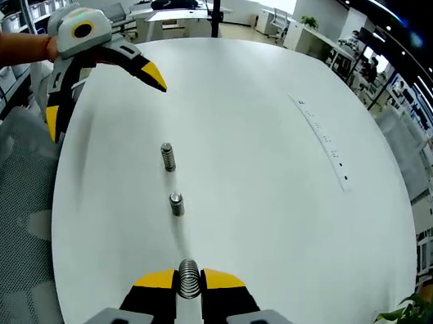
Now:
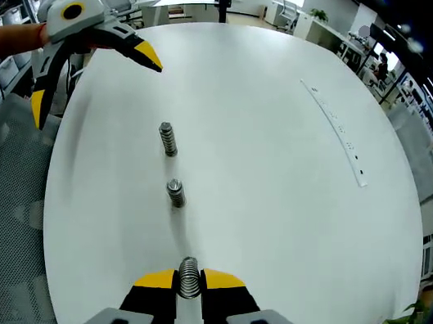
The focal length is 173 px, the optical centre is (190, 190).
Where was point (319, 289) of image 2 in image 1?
[308, 286]
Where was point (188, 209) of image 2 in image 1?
[187, 217]
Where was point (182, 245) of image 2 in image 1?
[181, 249]
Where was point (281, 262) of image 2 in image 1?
[271, 262]
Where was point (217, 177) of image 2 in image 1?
[211, 188]
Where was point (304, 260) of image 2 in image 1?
[292, 260]
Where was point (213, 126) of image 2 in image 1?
[207, 142]
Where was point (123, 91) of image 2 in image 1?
[124, 107]
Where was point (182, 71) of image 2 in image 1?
[179, 88]
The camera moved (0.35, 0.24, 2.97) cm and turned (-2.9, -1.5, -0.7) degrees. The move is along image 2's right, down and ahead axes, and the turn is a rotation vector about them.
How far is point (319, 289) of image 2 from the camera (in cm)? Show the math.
In image 1: (308, 286)
Lens distortion: too large to triangulate
Estimated depth ≈ 16.5 cm
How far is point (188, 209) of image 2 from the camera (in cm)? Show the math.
In image 1: (187, 217)
Lens distortion: small
Without the rotation = (187, 217) rotated by (2.9, 1.5, 0.7) degrees = (191, 208)
Shift in x = 191 - 188 = 3 px, too small to triangulate
Estimated depth ≈ 20.8 cm
